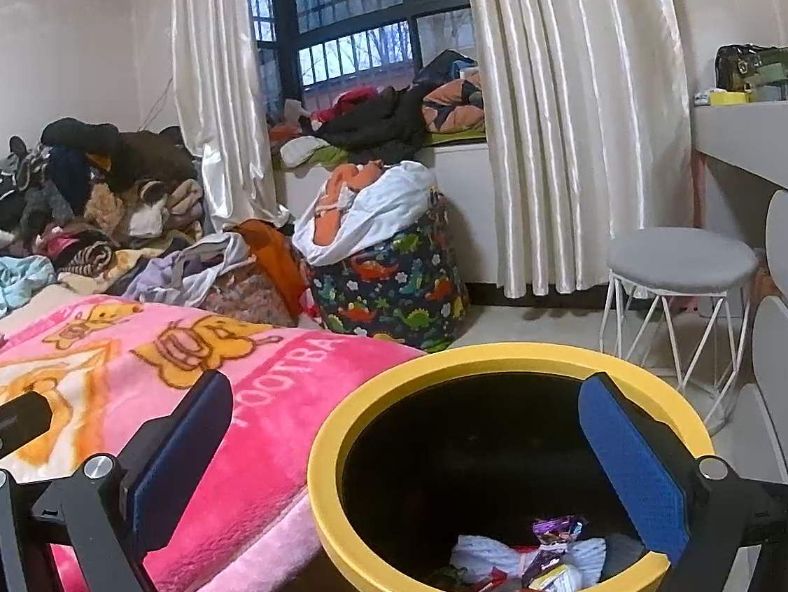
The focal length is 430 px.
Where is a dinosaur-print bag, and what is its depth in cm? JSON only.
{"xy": [402, 288], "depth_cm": 133.7}
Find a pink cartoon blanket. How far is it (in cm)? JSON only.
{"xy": [111, 365], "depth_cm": 43.2}
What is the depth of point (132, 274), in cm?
154.7
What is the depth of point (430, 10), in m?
2.114
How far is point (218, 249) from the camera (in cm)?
158.8
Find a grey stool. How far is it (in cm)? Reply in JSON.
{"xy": [663, 263], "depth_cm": 74.3}
